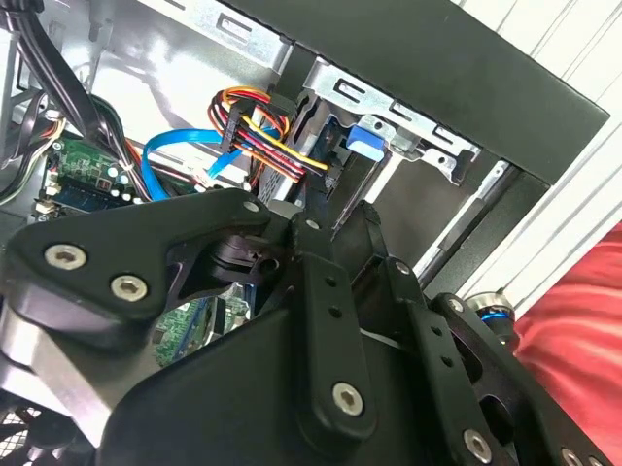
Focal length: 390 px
### What's the camera depth reading for pixel x=608, y=191 in mm?
about 397 mm

### Answer this for the image: pixel x=20, y=313 closer to the camera than pixel x=570, y=24? Return a boolean.
true

### what is the distance from camera to pixel x=228, y=279 minus the distance to pixel x=306, y=404
I need it in mm.
about 46 mm

### Estimate how far from the lens pixel x=246, y=279 is. I need it in mm.
about 111 mm

### Checking: how far is pixel x=21, y=136 from my camera right now in mm?
about 227 mm

### Between pixel x=306, y=404 and pixel x=608, y=191, what's the distance in mm?
about 464 mm

### distance from pixel x=20, y=313 to pixel x=21, y=136 in mm?
about 217 mm

